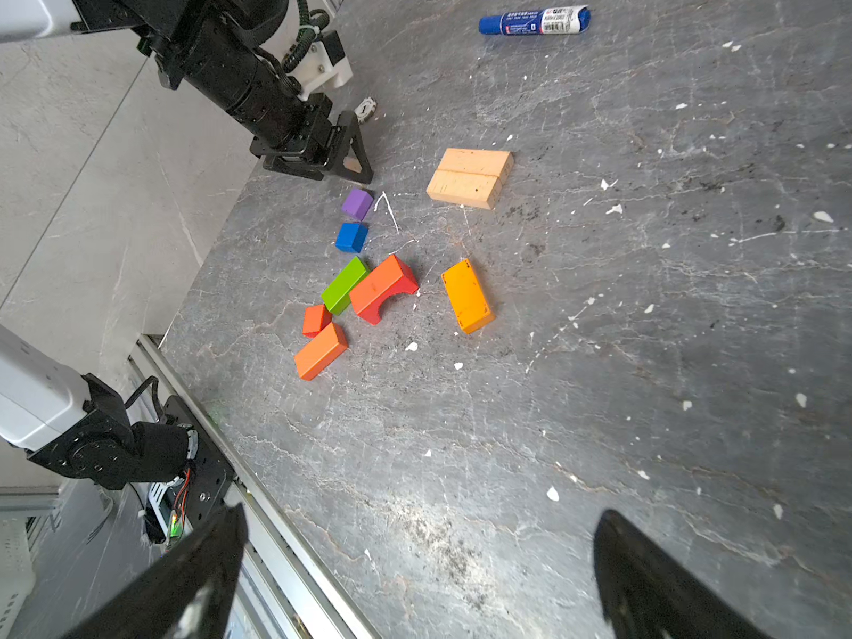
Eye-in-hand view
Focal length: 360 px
### To stop the small red cube at [318, 316] from being pushed sideways into the yellow-orange block at [474, 313], which side of the small red cube at [318, 316] should a stopper go on, right or left, as the camera sees it?
right

### If a cloth is pulled across the picture starting from the left edge, which gets covered first: the small red cube at [318, 316] or the yellow-orange block at [474, 313]?
the small red cube

